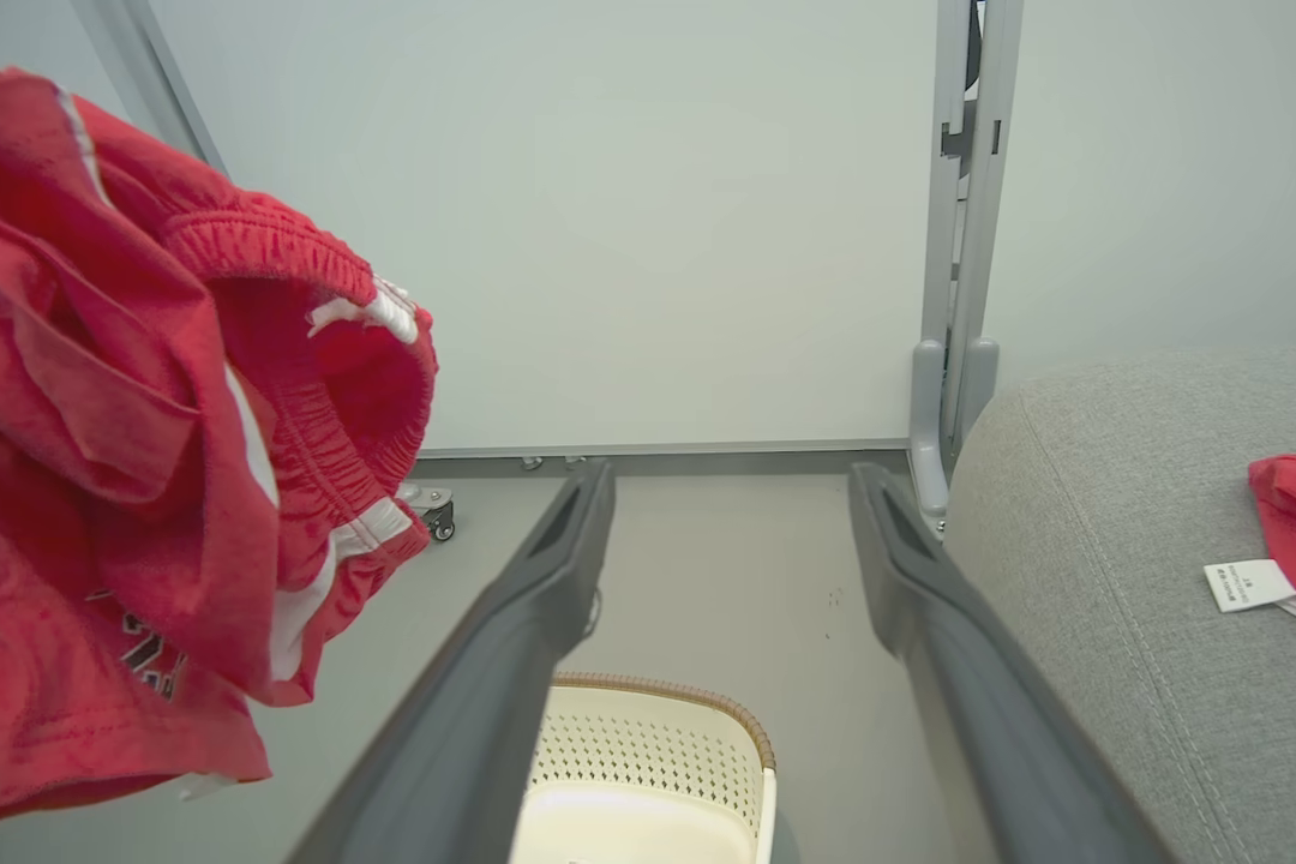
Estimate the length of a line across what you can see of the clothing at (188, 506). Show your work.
Actual span ≈ 16.8 cm
Endpoints: (188, 157), (188, 772)
Apparent span = 772 - 157 = 615 px
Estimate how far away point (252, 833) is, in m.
0.597
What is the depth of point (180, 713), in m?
0.161
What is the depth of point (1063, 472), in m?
0.400
